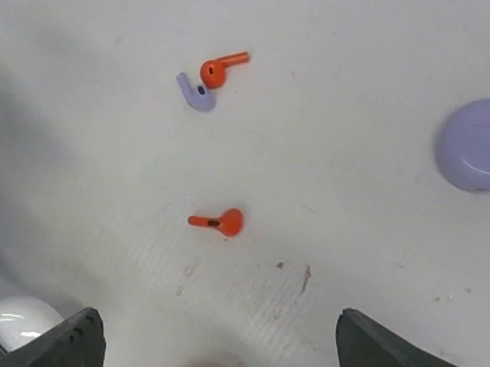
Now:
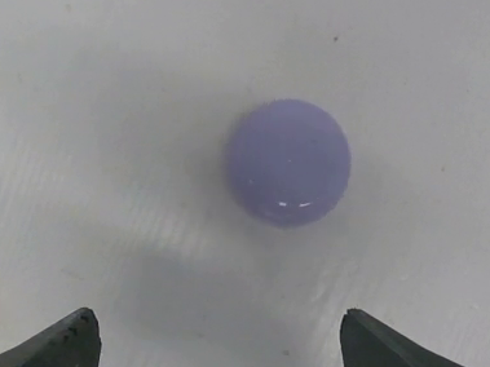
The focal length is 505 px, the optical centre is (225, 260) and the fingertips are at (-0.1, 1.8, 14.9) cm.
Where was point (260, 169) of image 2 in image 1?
[466, 145]
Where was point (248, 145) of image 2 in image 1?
[459, 127]
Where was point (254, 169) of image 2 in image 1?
[461, 144]
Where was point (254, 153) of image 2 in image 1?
[463, 133]
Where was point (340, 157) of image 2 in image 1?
out of view
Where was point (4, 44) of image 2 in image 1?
[287, 54]
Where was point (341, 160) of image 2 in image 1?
out of view
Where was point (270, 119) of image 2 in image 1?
[479, 110]
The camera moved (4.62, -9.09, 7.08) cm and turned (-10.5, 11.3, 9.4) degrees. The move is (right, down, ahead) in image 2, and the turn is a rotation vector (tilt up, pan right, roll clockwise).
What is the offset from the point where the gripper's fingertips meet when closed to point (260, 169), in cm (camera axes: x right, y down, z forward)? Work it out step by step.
Same point in image 1: (466, 145)
Lens distortion: small
Without the rotation = (466, 145) rotated by (10.5, -11.3, -9.4) degrees = (336, 23)
Parallax in y = 23 − 169 = -146 px
Pixels from centre = 23 − 260 = -237 px
Depth = (focal length × move down − pixels from centre × move ahead) / parallax = (505 × (-9.09) − (-237) × 7.08) / (-146) = (-4590.45 − (-1677.96)) / (-146) = -2912.49 / (-146) = 19.9 cm
Right of the camera = (x − centre x) × depth / focal length = (260 − 225) × 19.9 / 505 = 1.4 cm
Down from the camera = (y − centre y) × depth / focal length = (169 − 260) × 19.9 / 505 = -3.6 cm
From the fingertips = (right, down, depth) − fingertips = (1.4, -3.6, 19.9) − (-0.1, 1.8, 14.9) = (1.5, -5.4, 5.0) cm
Would closing now pinch that exact spot? no
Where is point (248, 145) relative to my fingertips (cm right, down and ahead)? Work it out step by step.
Same point in image 1: (459, 127)
Lens distortion: small
Without the rotation = (459, 127) rotated by (10.5, -11.3, -9.4) degrees = (327, 5)
Parallax in y = 5 − 145 = -140 px
Pixels from centre = 5 − 260 = -255 px
Depth = (focal length × move down − pixels from centre × move ahead) / parallax = (505 × (-9.09) − (-255) × 7.08) / (-140) = (-4590.45 − (-1805.4)) / (-140) = -2785.05 / (-140) = 19.9 cm
Right of the camera = (x − centre x) × depth / focal length = (248 − 225) × 19.9 / 505 = 0.9 cm
Down from the camera = (y − centre y) × depth / focal length = (145 − 260) × 19.9 / 505 = -4.5 cm
From the fingertips = (right, down, depth) − fingertips = (0.9, -4.5, 19.9) − (-0.1, 1.8, 14.9) = (1.0, -6.3, 5.0) cm
Would closing now pinch that exact spot? no
